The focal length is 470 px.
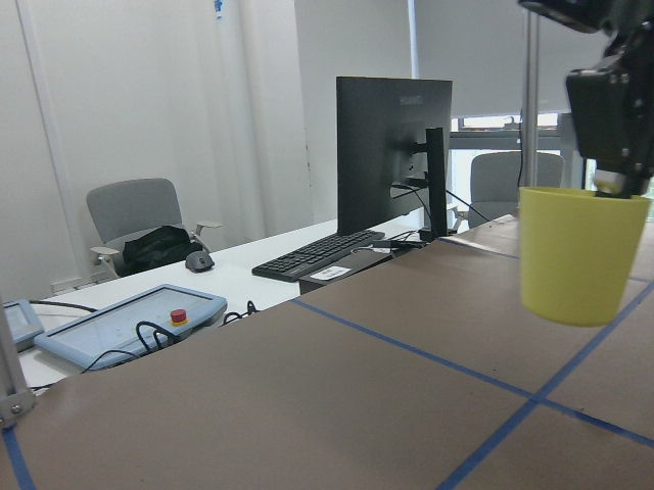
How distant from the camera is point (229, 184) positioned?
8.840 ft

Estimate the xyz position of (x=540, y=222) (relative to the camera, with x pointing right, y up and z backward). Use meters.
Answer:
(0.139, 0.016, -0.310)

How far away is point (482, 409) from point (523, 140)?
903 mm

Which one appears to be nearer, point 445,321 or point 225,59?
point 445,321

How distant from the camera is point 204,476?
0.400 metres

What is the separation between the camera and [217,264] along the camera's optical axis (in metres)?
1.300

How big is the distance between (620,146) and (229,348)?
48.8 centimetres

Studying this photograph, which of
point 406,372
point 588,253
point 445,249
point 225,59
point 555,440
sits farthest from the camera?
point 225,59

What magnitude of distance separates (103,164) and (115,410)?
2104 mm

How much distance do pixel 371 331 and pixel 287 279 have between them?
517 mm

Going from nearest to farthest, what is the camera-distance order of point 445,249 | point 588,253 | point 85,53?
point 588,253, point 445,249, point 85,53

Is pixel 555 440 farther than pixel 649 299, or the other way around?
pixel 649 299

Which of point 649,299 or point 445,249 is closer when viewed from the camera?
point 649,299

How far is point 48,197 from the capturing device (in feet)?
7.125

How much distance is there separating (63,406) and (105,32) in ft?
7.357

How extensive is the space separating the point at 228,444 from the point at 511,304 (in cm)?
44.5

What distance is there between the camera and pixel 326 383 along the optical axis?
20.56 inches

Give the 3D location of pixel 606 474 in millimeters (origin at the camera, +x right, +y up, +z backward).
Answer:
(219, -179, -370)

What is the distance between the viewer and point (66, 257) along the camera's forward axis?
2.261m

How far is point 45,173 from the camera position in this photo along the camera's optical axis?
2.153 m

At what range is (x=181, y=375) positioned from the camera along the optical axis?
560 millimetres

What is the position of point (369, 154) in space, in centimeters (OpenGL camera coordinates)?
(8.9, 19.5, -100.1)

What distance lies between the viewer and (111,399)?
52.1cm
